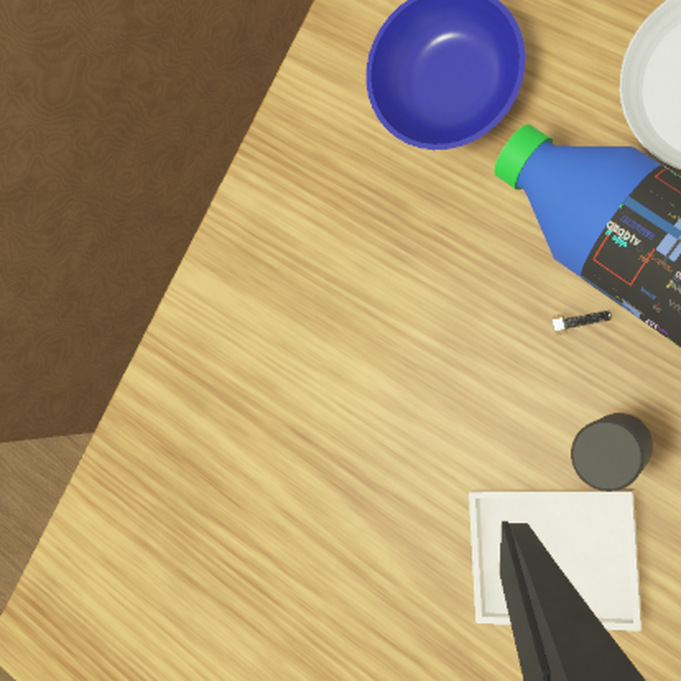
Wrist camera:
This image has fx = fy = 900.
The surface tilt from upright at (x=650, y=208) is 71°.
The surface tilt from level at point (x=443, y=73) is 0°.
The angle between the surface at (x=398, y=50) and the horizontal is 50°.
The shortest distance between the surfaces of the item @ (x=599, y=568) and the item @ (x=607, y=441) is 0.006 metres.
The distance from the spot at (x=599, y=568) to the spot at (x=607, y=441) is 0.088 metres.
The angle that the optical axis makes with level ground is 67°.
